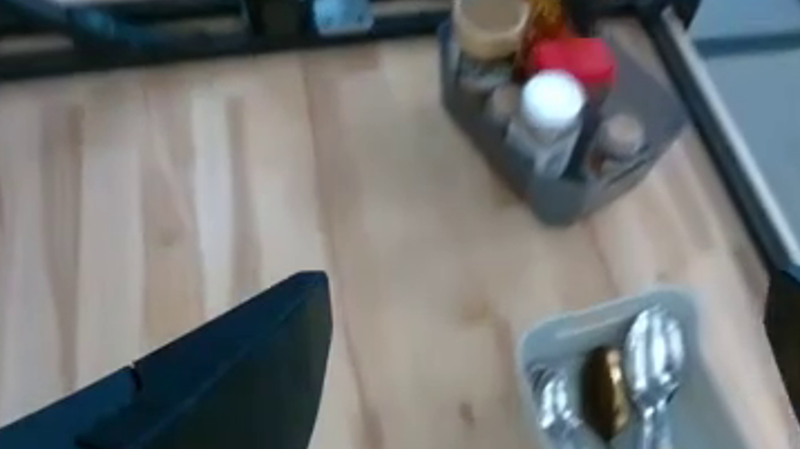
* **the white-capped bottle at 550,108 offset from fingertips along pointing direction (mm):** 434
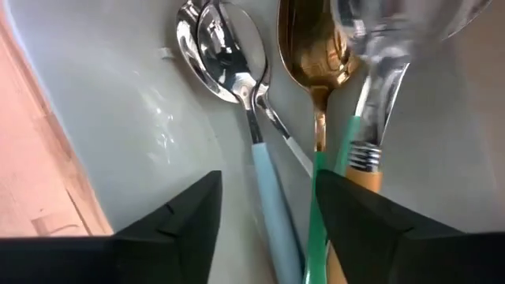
* **the light-blue handle at 256,150 offset from fingertips along pointing direction (mm):** 25
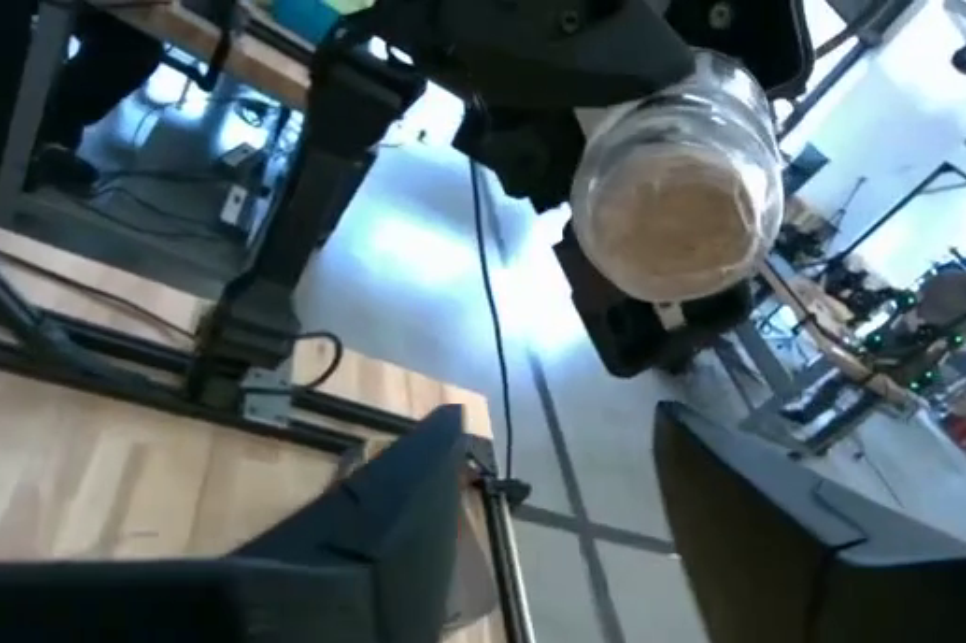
* **the tan lid at 677,197 offset from fingertips along pointing direction (mm):** 14
